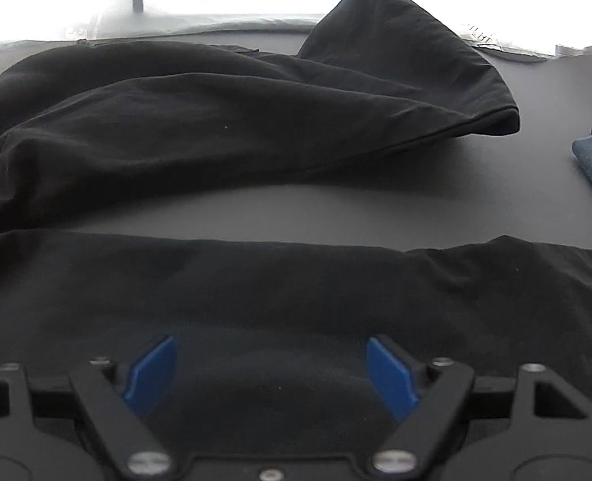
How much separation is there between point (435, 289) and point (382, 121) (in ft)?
0.441

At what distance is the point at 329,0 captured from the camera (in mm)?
491

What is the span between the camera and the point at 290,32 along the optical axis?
0.510 m

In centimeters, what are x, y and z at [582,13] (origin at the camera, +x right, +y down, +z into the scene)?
(53.3, -41.2, 54.7)

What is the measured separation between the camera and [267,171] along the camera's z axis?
0.319 metres

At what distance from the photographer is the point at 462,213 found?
337mm

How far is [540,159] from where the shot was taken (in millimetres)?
415

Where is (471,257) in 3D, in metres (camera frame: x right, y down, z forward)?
(0.127, 0.012, 0.284)

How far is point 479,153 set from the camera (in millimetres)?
396

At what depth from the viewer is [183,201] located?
294 mm

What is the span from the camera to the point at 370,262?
10.39 inches

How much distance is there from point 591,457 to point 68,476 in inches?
3.21

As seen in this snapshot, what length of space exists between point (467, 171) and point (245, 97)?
0.720ft

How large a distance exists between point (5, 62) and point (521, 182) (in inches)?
24.72

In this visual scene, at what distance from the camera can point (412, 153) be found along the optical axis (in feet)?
1.217

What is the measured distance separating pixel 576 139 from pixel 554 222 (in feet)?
0.687

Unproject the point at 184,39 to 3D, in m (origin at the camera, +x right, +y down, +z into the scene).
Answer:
(-0.138, -0.254, 0.469)
